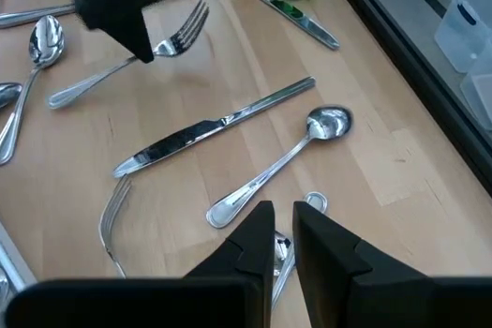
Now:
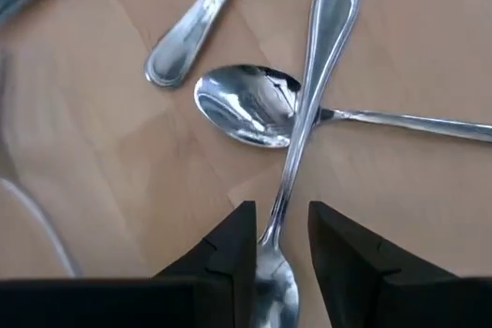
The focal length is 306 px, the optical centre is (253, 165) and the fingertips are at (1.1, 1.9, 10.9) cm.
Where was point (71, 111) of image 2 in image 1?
[157, 227]
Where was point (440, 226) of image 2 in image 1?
out of view
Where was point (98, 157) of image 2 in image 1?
[165, 257]
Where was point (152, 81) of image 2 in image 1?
[208, 222]
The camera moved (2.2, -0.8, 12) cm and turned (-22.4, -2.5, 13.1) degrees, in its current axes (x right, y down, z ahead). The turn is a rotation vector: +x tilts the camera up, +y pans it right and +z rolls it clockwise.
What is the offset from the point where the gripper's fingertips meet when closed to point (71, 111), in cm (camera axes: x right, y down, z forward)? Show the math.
In image 1: (157, 227)
Lens distortion: small
Corrected for the turn = (157, 227) rotated by (22.4, 2.5, -13.1) degrees = (175, 125)
Shift in x = 175 - 71 = 104 px
Pixels from centre = 175 - 253 = -78 px
Depth = (focal length * move right - pixels from centre * move ahead) / shift = (306 * 2.2 - (-78) * 12) / 104 = (673.2 - (-936)) / 104 = 1609.2 / 104 = 15.5 cm
Right of the camera = (x - centre x) * depth / focal length = (71 - 253) * 15.5 / 306 = -9.2 cm
Down from the camera = (y - centre y) * depth / focal length = (111 - 165) * 15.5 / 306 = -2.7 cm
Offset = (right, down, depth) - fingertips = (-9.2, -2.7, 15.5) - (1.1, 1.9, 10.9) = (-10.3, -4.6, 4.6) cm
Between the fingers? no
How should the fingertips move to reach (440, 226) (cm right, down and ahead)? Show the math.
In image 1: out of view, so can't triangulate
Depth: about 13.2 cm
Right of the camera = (x - centre x) * depth / focal length = (440 - 253) * 13.2 / 306 = 8.1 cm
Down from the camera = (y - centre y) * depth / focal length = (226 - 165) * 13.2 / 306 = 2.6 cm
Offset = (right, down, depth) - fingertips = (8.1, 2.6, 13.2) - (1.1, 1.9, 10.9) = (7.0, 0.7, 2.3) cm
Between the fingers? no
